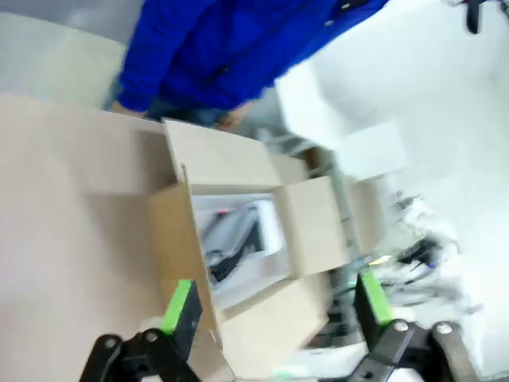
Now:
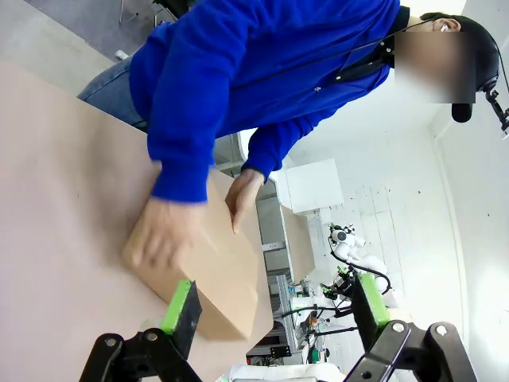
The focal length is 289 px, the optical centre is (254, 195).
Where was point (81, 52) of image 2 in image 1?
[117, 54]
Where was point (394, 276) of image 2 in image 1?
[466, 239]
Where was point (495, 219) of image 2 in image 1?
out of view
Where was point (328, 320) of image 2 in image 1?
[401, 288]
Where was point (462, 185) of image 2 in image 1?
out of view
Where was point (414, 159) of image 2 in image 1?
[476, 113]
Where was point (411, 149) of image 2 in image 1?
[471, 103]
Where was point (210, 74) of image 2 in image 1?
moved
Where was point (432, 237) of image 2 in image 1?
[501, 196]
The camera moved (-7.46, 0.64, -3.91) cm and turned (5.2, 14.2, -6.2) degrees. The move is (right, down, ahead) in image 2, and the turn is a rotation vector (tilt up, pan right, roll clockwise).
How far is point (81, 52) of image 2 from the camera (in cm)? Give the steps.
Same point in image 1: (117, 54)
Lens distortion: too large to triangulate
Depth ≈ 145.4 cm
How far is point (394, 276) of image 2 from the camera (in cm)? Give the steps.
Same point in image 1: (466, 239)
Lens distortion: too large to triangulate
Depth ≈ 296.3 cm
